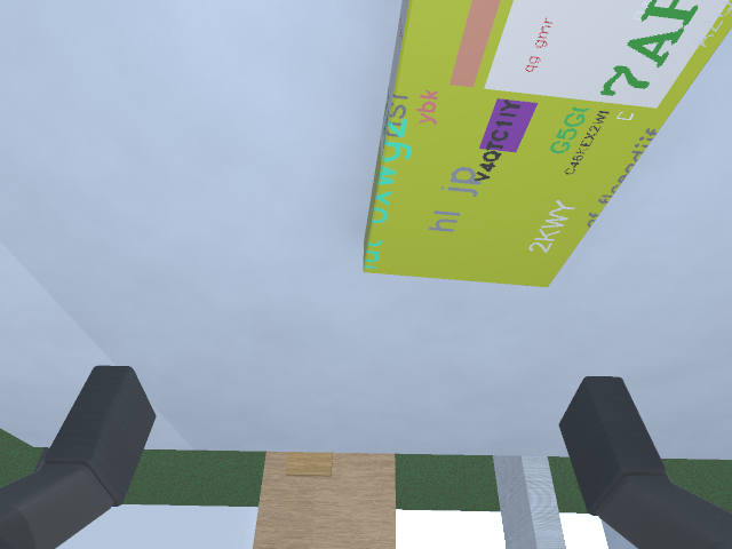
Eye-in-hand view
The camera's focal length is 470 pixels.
the point at (x=414, y=293)/the box located at (x=522, y=127) closer to camera ... the box located at (x=522, y=127)
camera-to-point at (x=29, y=224) distance ... 23.7 cm
measured depth of the point at (x=293, y=357) ... 34.5 cm
range to the point at (x=476, y=203) ... 19.0 cm
